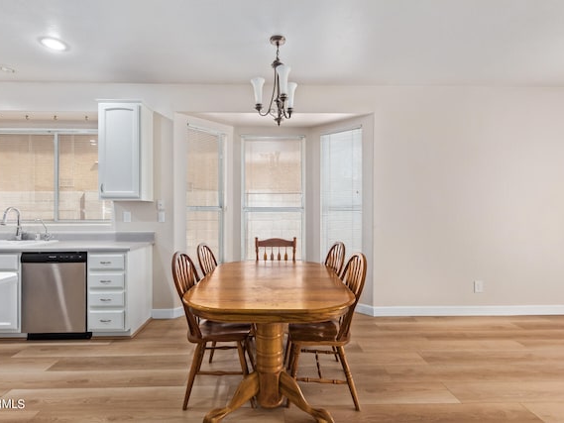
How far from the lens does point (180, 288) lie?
1.88m

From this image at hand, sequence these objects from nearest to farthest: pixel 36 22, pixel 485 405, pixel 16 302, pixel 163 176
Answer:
1. pixel 485 405
2. pixel 36 22
3. pixel 16 302
4. pixel 163 176

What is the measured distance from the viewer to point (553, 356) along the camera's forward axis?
8.98 ft

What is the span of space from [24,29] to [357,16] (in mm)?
2423

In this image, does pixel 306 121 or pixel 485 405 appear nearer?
pixel 485 405

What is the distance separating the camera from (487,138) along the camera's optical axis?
378cm

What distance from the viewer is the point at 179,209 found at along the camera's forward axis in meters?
3.70

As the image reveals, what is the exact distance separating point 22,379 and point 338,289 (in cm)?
221

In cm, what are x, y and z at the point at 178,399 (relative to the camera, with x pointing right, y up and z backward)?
(-62, -113, -206)

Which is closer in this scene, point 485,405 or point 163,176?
point 485,405

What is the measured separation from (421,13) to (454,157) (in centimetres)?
183

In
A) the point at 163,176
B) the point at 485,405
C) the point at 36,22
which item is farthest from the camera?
the point at 163,176

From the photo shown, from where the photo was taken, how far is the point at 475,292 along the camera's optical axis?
3803mm

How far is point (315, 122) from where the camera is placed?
4122 millimetres

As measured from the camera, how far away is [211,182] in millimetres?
4126

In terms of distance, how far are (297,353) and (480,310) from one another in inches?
107

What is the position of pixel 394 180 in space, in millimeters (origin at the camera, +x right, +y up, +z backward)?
(1213, 332, -3755)

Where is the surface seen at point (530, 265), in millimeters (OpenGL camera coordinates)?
(2693, -590, -3822)

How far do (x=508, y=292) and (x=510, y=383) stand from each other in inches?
71.7

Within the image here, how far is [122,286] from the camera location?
303 centimetres

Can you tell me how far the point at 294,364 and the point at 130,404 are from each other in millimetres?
993

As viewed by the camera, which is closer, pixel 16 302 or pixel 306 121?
pixel 16 302

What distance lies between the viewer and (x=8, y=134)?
378 centimetres
